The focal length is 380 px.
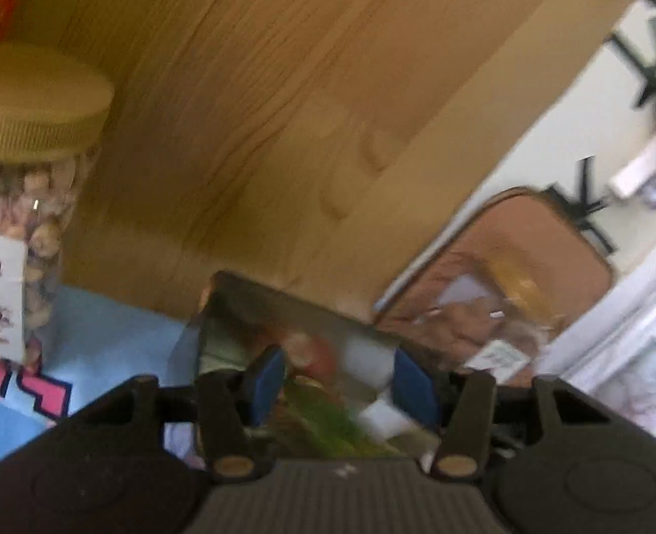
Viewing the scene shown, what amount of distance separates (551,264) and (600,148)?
6.06 inches

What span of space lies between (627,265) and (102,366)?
719 mm

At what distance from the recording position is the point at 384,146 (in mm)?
286

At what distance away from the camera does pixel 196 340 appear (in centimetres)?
19.0

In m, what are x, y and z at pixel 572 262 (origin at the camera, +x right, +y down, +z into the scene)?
(0.312, -0.005, 0.409)

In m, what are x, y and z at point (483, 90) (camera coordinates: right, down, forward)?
(0.123, -0.142, 0.261)

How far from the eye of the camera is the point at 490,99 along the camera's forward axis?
0.268 metres

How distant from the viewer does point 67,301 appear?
0.224m

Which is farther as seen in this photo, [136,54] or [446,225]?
[446,225]

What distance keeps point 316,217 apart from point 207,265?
0.105 m

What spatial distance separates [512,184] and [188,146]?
0.974 ft

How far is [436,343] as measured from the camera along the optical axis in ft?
1.131

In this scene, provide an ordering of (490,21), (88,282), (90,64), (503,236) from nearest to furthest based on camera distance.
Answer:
(90,64) < (490,21) < (88,282) < (503,236)

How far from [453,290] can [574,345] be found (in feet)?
1.265

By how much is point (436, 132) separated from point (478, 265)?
139mm

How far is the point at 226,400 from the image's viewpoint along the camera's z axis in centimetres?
8.4

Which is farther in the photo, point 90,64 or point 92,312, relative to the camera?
point 92,312

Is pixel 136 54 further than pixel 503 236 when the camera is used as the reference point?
No

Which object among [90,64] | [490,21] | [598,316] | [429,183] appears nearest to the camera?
[90,64]

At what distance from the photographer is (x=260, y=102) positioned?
0.244 metres

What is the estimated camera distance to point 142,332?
250mm

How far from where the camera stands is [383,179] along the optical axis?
309 mm

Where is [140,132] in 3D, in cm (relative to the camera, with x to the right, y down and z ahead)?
(-13.7, -9.6, 23.7)
